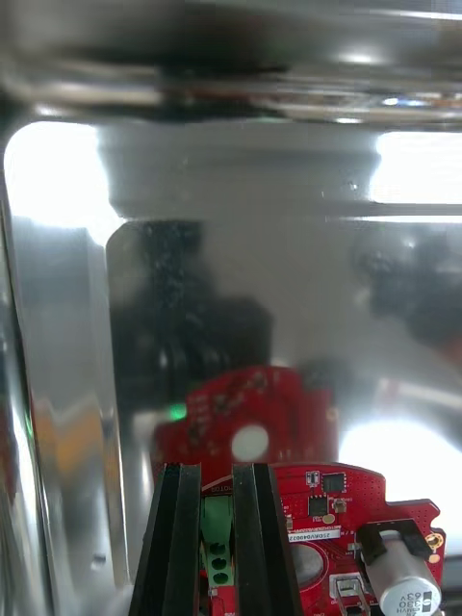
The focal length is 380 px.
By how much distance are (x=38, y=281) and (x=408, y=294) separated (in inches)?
4.89

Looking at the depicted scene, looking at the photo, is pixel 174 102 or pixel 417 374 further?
pixel 417 374

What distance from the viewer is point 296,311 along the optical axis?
130mm

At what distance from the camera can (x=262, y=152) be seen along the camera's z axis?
0.384ft

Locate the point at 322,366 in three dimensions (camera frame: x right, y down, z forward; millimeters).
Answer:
(36, 24, 136)

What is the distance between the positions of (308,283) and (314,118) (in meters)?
0.052

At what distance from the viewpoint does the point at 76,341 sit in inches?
4.80

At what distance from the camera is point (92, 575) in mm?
142

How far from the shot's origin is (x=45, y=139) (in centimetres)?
10.8

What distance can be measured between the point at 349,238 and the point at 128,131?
78mm

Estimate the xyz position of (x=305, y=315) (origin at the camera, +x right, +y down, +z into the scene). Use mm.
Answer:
(29, 6, 131)

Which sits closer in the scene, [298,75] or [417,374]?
[298,75]

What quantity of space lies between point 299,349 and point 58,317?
81 mm

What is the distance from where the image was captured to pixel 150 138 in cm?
11.2

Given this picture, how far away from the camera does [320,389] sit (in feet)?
0.451

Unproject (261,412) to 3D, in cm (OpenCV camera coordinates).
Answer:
(1.4, 4.1, 13.6)

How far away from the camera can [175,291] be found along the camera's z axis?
4.83 inches

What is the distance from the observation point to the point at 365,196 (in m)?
0.124

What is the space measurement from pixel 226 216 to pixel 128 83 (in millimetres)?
46

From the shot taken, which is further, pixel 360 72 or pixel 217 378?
pixel 217 378

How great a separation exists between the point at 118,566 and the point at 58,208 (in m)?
0.133
